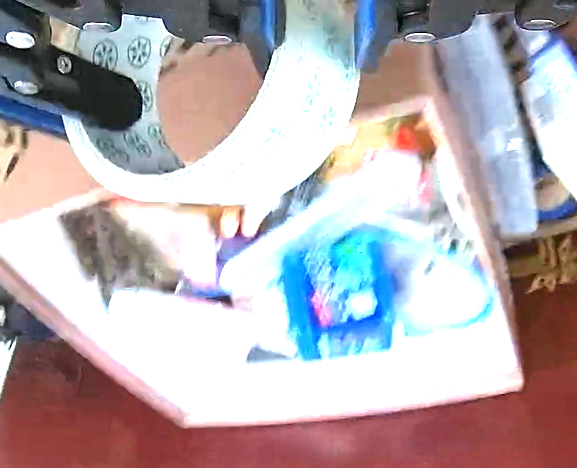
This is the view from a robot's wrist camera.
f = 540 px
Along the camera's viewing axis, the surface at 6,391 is 0.652 meters out.
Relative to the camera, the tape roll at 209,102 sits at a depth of 0.270 meters.
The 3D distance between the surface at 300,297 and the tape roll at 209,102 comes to 0.112 meters.
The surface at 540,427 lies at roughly 0.340 meters from the camera.
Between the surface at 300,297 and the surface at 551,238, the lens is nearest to the surface at 300,297.
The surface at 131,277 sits 0.341 meters from the camera.
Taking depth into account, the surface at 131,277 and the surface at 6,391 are 0.463 meters apart.
